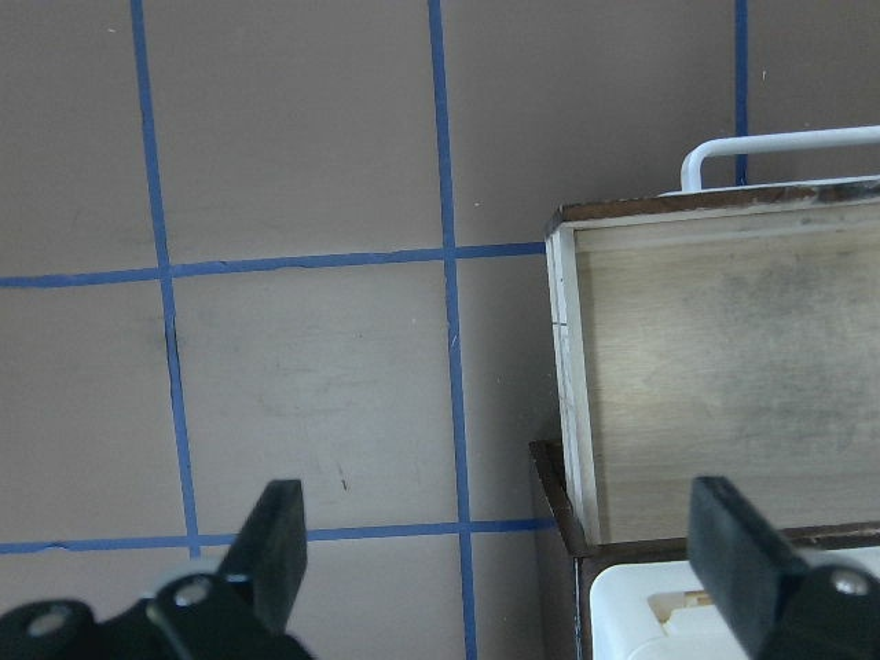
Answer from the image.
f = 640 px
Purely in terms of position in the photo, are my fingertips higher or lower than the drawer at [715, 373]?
lower
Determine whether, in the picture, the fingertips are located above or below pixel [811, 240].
below
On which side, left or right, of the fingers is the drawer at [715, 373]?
right
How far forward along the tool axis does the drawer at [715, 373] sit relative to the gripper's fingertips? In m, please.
about 0.26 meters
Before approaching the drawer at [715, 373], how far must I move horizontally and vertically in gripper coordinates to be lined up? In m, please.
right: 0.15 meters, then down: 0.04 meters
